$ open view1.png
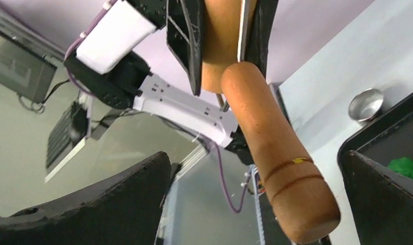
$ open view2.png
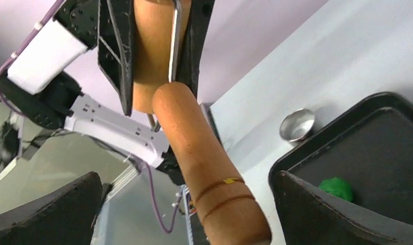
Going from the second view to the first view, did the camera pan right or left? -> Left.
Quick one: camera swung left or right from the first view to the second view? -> Right.
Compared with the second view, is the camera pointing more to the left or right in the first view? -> Left.
